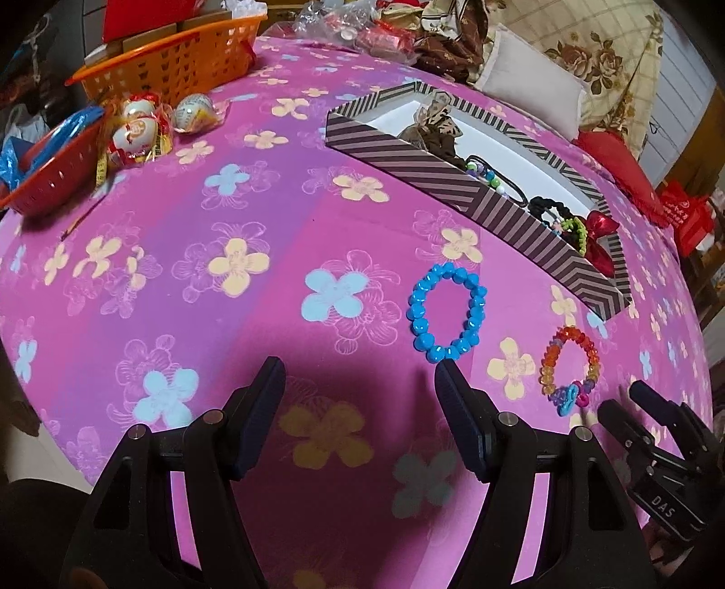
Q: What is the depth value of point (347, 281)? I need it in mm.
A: approximately 167 mm
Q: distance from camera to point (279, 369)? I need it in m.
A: approximately 0.104 m
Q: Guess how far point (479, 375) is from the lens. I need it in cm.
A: approximately 15.0 cm
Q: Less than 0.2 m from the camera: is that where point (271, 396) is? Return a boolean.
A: true
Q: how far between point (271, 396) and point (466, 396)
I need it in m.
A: approximately 0.070 m
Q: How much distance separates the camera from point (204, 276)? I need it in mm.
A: approximately 151 mm
